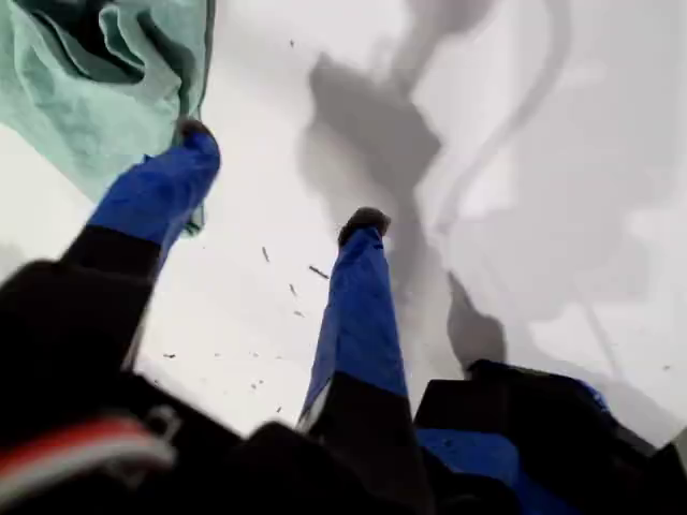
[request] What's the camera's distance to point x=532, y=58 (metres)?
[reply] 0.26
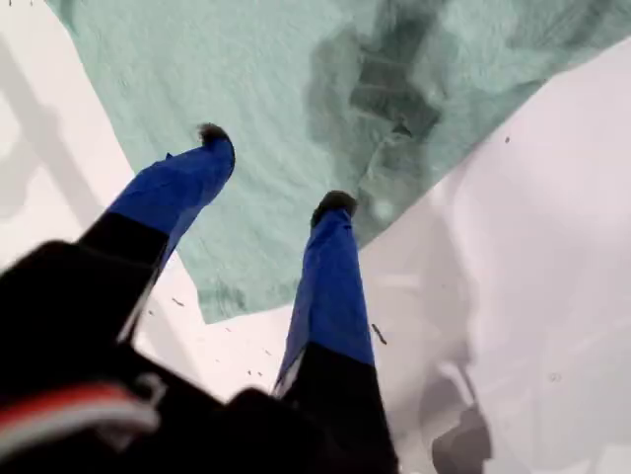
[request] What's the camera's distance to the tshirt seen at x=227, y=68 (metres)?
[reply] 0.27
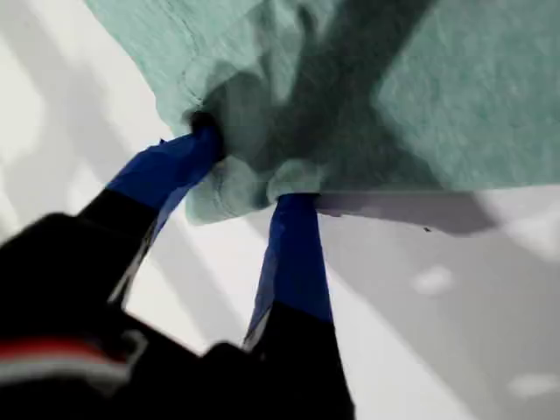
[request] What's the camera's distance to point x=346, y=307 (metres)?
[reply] 0.16
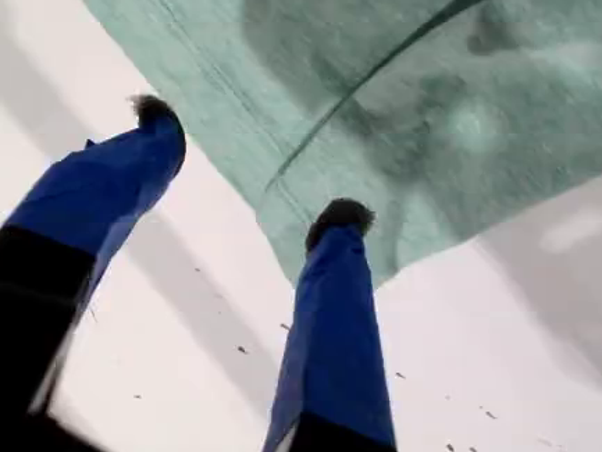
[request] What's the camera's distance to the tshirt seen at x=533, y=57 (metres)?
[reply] 0.17
